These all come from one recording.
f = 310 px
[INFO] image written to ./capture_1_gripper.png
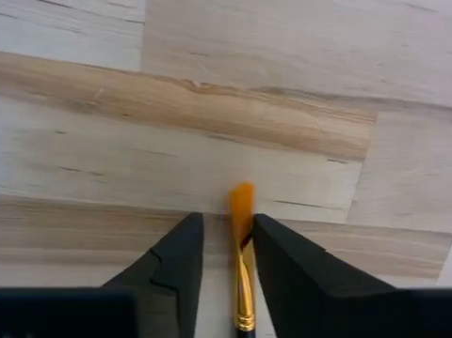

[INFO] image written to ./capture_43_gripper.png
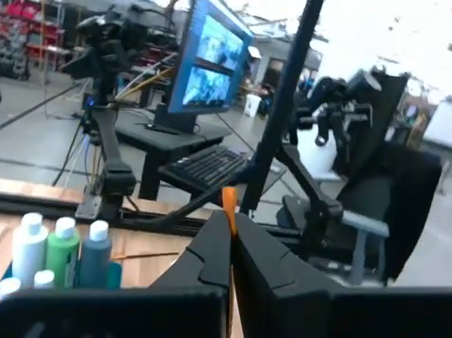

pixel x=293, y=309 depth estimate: 5.1 centimetres
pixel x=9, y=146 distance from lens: 239.2 centimetres
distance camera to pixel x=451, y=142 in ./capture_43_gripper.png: 383.6 centimetres
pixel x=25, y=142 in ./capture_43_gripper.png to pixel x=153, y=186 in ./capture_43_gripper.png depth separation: 171.5 centimetres
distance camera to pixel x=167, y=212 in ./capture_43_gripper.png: 72.5 centimetres
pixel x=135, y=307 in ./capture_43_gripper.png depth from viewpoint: 3.5 centimetres
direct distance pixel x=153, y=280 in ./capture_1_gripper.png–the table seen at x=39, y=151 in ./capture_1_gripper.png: 5.6 centimetres
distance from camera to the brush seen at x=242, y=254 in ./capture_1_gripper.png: 10.7 centimetres
